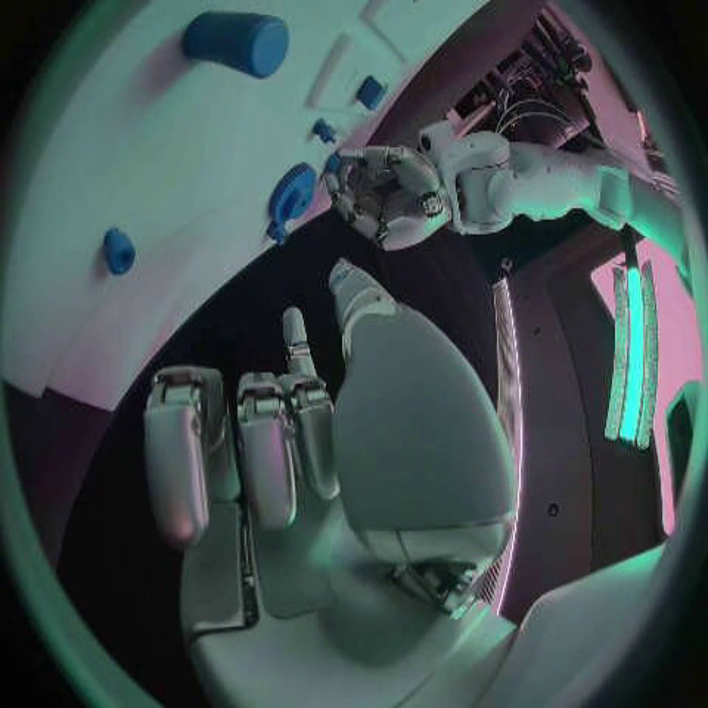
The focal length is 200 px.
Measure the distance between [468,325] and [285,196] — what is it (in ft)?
5.445

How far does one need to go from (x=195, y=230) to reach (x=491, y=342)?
215.0 centimetres

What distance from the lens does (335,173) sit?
8.44 inches

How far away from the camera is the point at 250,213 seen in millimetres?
155

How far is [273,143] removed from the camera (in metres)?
0.112

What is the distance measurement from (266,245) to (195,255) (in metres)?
0.120

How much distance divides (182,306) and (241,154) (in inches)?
4.92

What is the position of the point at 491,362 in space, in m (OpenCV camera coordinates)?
(1.314, 0.061, 1.551)

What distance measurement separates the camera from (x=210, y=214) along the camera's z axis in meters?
0.111

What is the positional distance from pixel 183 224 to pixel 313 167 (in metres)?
0.152

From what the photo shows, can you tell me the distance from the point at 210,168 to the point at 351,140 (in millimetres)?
194

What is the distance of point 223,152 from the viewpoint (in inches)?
3.17

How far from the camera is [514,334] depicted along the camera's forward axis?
157.1cm

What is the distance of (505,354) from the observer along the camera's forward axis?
5.090ft

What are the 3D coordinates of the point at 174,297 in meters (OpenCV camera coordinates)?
(-0.152, -0.040, 0.131)

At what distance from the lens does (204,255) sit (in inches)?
5.39

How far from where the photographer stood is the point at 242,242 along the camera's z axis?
0.592 feet

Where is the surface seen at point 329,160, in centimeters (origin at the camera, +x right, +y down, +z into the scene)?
(-2.4, -19.0, 19.8)
